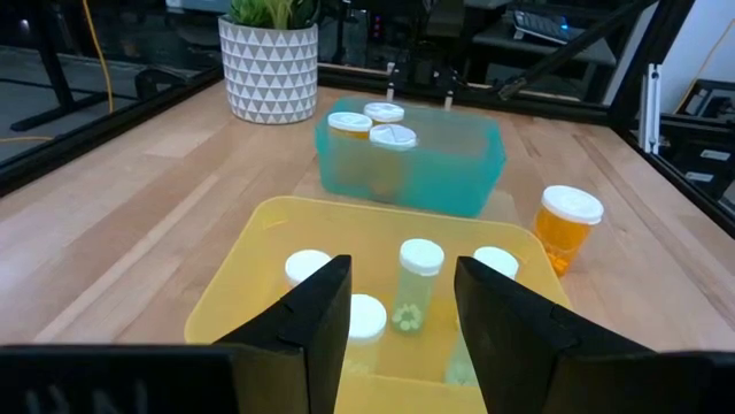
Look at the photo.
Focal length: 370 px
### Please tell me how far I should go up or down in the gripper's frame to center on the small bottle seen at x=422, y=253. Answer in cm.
You'd move 4.6cm down.

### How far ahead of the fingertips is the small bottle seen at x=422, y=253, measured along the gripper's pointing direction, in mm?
Roughly 108mm ahead of the tips.

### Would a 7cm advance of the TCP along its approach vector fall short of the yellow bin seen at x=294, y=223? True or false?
True

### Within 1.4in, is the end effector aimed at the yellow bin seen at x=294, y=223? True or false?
False

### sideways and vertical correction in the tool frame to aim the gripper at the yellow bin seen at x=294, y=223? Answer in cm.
Shift 6.4cm left and 4.2cm down.

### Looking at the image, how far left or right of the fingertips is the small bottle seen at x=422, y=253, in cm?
Best guess: 2.1cm right.

